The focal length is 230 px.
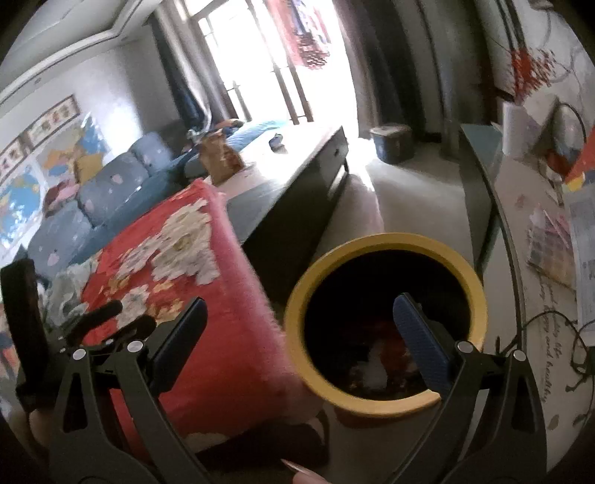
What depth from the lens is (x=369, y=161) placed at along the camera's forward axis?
1.69 m

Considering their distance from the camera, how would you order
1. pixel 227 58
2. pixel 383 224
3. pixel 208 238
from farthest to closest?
pixel 227 58 > pixel 383 224 > pixel 208 238

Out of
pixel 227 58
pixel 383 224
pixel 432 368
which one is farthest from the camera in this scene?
pixel 227 58

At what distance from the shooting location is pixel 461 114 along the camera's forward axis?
3.592ft

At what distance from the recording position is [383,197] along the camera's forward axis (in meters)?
1.30

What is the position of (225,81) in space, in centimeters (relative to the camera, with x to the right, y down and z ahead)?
(-89.6, -190.2, 224.6)

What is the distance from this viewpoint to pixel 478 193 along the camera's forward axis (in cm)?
60.0

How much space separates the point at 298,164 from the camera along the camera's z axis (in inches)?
37.89

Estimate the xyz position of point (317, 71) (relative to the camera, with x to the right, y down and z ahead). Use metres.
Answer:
(0.240, -2.032, 2.282)

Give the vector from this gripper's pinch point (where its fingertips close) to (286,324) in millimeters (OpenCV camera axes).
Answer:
(-16, 78, 158)

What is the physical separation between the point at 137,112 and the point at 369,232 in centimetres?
341.1

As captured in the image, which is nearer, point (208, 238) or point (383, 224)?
point (208, 238)

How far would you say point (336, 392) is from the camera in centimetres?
20.1

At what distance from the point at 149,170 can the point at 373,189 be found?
2612mm

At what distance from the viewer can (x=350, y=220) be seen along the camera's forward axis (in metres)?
1.23

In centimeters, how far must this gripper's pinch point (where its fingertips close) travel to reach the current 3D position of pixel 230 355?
13.6

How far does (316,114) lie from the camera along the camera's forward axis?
7.544 ft

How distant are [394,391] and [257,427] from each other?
10.54 inches

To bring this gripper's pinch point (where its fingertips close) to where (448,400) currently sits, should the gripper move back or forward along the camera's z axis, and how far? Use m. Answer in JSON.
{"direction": "back", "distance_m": 0.087}

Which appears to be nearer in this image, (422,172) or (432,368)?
(432,368)

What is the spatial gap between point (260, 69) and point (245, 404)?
2.78 meters

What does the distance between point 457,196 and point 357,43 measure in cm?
132.8

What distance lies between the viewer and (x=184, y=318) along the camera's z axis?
85mm

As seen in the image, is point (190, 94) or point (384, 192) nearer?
point (384, 192)

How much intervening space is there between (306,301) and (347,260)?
0.309ft

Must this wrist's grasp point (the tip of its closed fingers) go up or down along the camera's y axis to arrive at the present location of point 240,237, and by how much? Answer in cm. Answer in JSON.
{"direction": "up", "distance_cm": 3.5}

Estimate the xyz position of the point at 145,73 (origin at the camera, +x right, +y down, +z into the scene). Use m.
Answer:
(-2.303, -2.457, 2.208)
